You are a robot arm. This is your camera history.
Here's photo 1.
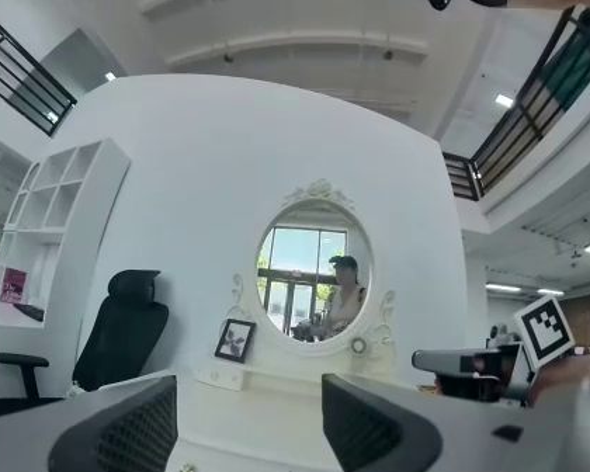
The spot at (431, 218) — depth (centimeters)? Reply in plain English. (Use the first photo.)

The camera is 92.7 cm from the spot at (431, 218).

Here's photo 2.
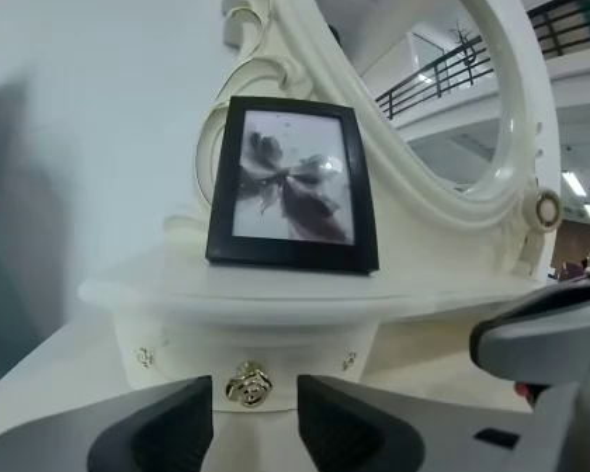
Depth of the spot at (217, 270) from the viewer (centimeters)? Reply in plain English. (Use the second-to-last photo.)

Somewhere near 86.2 cm.

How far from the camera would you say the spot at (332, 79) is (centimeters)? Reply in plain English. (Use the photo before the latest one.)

I'd say 408.6 cm.

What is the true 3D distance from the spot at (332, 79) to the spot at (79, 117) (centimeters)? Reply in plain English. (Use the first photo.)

Somewhere around 444.7 cm.

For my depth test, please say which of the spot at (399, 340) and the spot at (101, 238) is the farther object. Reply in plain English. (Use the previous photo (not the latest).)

Looks like the spot at (101, 238).

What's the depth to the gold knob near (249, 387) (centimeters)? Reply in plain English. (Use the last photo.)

It's 9.3 cm away.

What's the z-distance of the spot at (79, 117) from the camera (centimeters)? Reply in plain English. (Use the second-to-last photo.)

168.8 cm.

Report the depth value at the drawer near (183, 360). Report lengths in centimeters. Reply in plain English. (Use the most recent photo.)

Depth: 9.0 cm.

